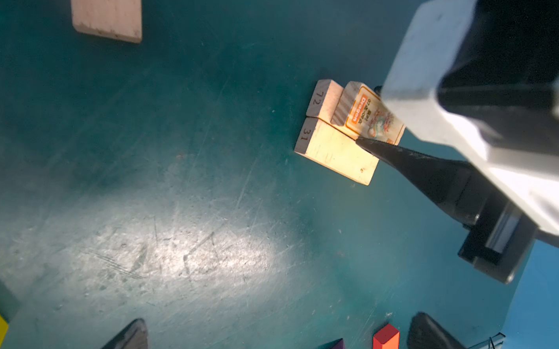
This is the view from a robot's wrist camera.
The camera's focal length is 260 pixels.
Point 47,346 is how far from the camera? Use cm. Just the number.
13.9
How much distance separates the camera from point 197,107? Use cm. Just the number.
15.0
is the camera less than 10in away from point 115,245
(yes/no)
yes
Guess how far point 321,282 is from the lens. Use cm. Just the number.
24.3
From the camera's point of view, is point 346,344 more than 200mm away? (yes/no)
yes
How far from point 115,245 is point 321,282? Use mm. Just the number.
172
